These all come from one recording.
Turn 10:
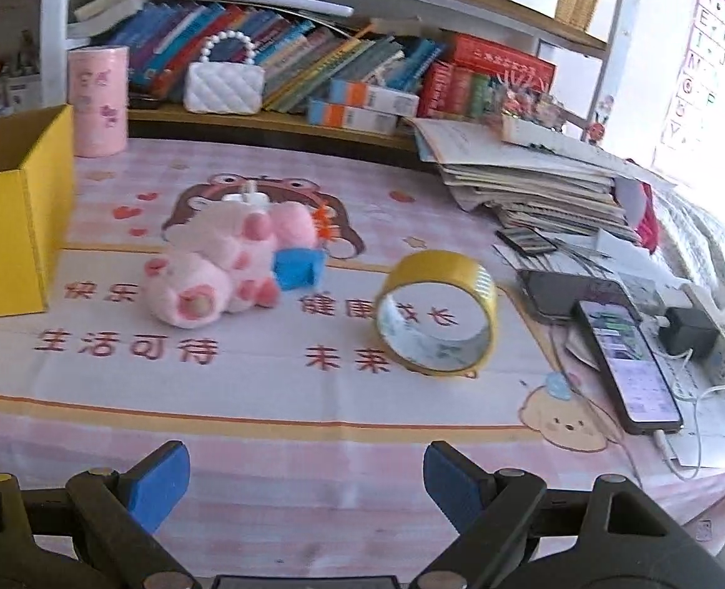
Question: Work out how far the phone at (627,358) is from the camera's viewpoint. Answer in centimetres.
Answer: 39.6

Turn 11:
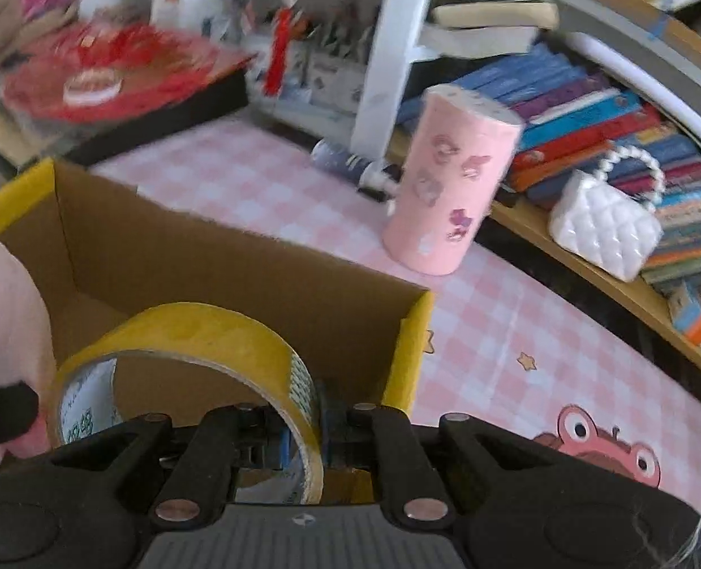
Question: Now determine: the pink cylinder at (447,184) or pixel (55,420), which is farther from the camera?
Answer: pink cylinder at (447,184)

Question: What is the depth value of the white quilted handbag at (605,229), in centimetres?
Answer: 40.1

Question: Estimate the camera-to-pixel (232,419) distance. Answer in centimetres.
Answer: 8.8

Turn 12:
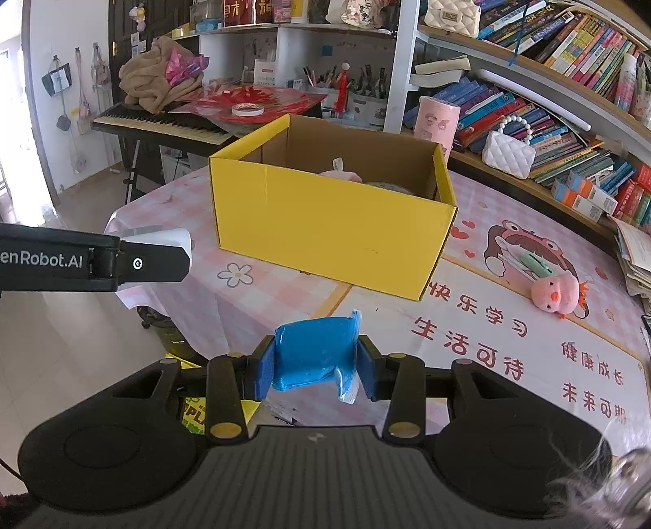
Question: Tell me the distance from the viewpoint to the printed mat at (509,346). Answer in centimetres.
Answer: 27.7

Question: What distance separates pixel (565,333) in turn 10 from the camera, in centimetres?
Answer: 44.0

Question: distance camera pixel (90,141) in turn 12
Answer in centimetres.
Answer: 179.6

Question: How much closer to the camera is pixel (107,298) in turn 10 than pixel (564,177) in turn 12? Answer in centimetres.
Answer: 20.4

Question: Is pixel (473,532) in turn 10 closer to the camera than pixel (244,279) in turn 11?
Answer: yes

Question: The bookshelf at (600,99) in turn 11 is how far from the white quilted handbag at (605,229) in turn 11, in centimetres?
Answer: 14.9

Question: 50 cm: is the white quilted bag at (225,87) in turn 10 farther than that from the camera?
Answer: yes

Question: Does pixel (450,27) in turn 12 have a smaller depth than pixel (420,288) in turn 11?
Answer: no

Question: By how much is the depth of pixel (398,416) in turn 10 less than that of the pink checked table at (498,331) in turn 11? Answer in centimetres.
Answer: 7.1

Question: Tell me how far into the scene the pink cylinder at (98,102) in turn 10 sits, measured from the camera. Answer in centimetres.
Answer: 53.4

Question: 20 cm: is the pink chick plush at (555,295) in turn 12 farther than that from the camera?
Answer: yes

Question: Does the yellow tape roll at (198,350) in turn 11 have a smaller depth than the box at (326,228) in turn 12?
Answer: yes

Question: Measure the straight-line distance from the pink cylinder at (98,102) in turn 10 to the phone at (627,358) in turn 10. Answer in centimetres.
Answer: 71.4

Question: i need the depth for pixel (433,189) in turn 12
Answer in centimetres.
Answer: 35.0

